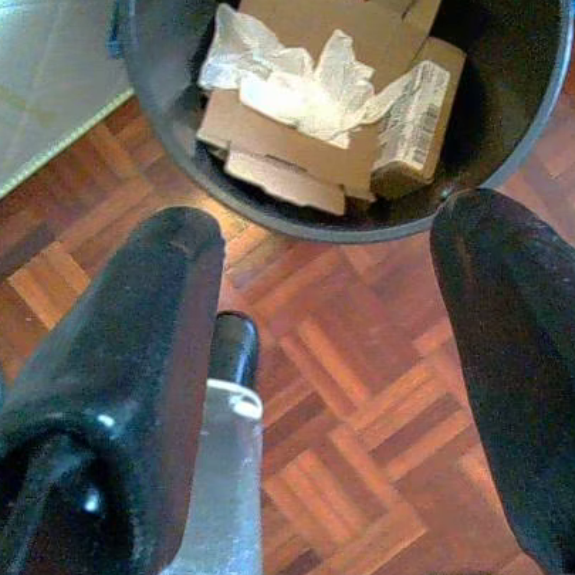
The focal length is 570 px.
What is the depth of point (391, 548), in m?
0.68
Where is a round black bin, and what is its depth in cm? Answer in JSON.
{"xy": [489, 117], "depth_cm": 43.5}
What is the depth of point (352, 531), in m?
0.68
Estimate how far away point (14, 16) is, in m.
0.42
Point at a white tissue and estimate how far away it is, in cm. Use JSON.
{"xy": [328, 98], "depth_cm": 48.9}
